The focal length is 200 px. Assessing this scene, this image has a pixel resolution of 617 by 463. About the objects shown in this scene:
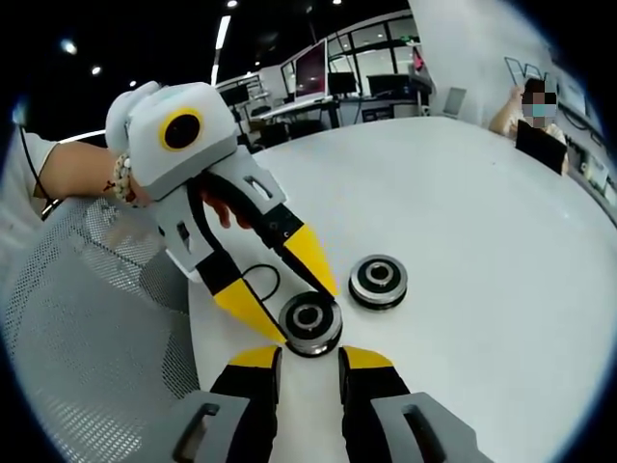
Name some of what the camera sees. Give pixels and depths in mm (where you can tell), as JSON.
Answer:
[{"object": "metal wheel", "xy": [310, 323], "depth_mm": 124}, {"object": "rubber ring", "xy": [335, 336]}]

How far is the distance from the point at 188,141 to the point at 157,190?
0.038 m

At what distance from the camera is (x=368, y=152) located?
1.244ft

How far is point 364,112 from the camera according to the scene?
1.654m

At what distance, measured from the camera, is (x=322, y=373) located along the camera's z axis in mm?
114

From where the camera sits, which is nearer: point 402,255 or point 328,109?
point 402,255

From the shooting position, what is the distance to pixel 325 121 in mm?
2049

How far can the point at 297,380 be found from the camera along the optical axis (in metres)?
0.112

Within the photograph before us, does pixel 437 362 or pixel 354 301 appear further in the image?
pixel 354 301

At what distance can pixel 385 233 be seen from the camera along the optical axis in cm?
19.6

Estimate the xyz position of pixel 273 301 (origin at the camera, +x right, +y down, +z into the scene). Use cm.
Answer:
(-3.1, 4.5, 16.3)

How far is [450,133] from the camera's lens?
1.567 ft

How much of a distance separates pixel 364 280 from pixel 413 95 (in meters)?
2.585

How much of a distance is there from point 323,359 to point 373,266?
0.075m

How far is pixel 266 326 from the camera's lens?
0.112 meters

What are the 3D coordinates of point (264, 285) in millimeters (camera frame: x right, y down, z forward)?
(-41, 34, 178)

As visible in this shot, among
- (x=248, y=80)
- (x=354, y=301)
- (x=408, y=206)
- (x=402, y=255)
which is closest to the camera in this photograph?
(x=354, y=301)

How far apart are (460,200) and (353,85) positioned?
273.9 cm
